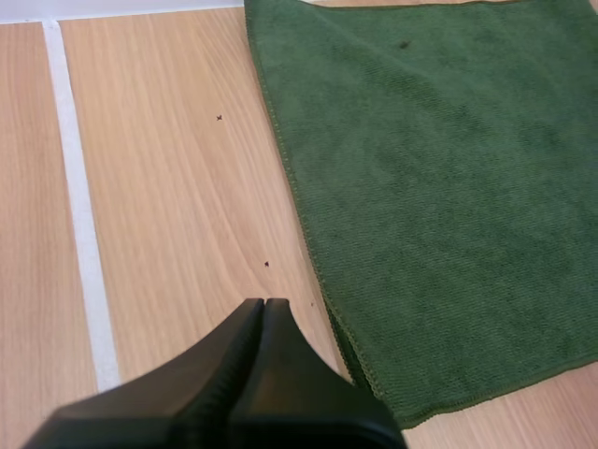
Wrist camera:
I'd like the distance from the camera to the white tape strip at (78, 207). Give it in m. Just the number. 0.234
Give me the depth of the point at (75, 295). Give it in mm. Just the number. 215
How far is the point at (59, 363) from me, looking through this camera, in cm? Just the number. 20.1
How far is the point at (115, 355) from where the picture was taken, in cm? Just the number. 20.7
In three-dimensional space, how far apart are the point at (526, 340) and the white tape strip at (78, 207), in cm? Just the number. 31.7
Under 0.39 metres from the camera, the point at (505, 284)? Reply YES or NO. YES
